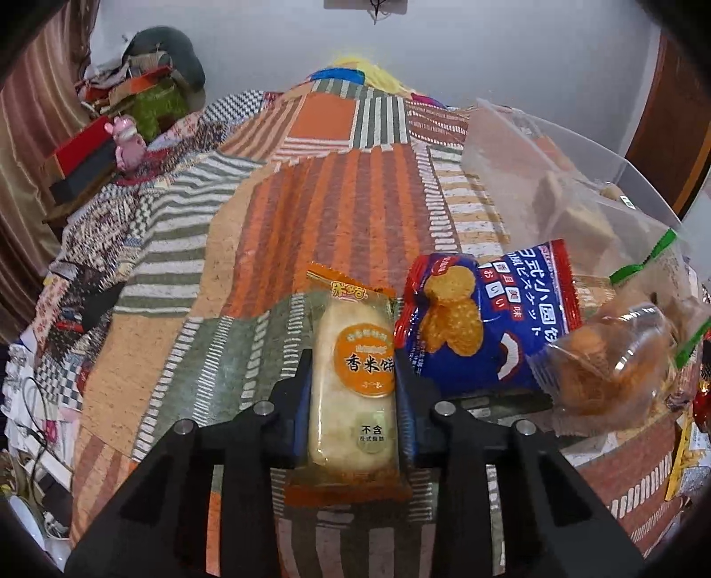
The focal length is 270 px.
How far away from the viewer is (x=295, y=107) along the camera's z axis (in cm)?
46.8

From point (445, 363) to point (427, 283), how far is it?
3.8cm

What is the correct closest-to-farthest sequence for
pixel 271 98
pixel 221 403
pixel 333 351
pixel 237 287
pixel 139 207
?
1. pixel 333 351
2. pixel 221 403
3. pixel 237 287
4. pixel 139 207
5. pixel 271 98

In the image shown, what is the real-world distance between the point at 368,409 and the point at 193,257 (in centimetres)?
21.4

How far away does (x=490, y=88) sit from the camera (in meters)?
1.122

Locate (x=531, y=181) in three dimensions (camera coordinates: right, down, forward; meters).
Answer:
(0.108, -0.065, 0.134)

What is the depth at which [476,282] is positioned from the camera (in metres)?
0.113

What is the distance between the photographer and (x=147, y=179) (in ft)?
1.812

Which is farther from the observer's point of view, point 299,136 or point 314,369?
point 299,136

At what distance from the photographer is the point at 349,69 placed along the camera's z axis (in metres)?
0.580

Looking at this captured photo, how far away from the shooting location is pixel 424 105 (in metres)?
0.477

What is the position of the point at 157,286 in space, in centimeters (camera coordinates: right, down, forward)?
(-18.8, -0.1, 21.0)

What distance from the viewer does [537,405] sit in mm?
109

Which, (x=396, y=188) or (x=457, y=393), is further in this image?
(x=396, y=188)

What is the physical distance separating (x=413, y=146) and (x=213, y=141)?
74.4 centimetres

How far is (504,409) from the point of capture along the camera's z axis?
0.113m

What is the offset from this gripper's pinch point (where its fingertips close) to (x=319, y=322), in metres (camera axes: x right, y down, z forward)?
(-0.015, -0.020, -0.020)

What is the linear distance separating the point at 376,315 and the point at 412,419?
5.1 cm

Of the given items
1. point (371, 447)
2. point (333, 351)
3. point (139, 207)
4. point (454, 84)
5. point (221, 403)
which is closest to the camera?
point (371, 447)

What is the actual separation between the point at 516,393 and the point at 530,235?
0.319ft

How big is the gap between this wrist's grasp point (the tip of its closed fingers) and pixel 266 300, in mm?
84

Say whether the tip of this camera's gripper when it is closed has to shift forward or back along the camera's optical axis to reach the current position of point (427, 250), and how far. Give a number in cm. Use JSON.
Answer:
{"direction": "forward", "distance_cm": 5.3}

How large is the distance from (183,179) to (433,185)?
31.1cm

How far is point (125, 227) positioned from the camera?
16.04 inches

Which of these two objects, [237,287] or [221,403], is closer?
[221,403]

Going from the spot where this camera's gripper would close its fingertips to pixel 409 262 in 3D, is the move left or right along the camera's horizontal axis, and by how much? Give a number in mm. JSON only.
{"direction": "right", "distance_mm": 35}

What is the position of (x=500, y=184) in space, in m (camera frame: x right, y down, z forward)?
(0.112, -0.080, 0.180)
